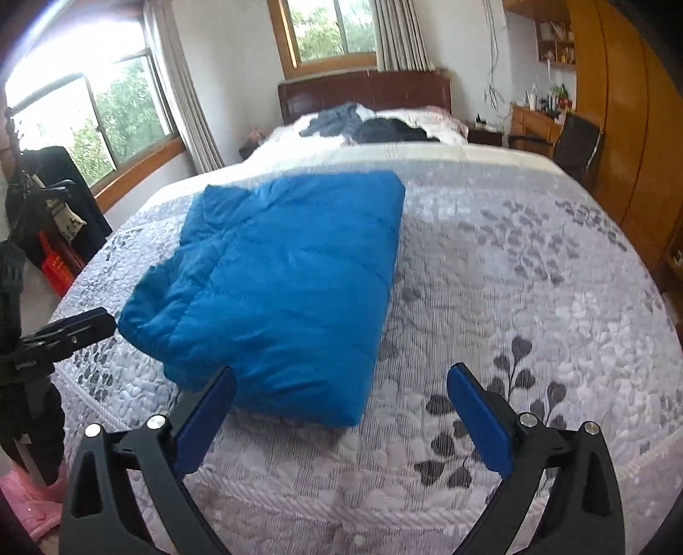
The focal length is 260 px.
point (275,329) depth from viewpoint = 163 mm
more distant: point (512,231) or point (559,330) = Point (512,231)
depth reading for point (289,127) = 2233 mm
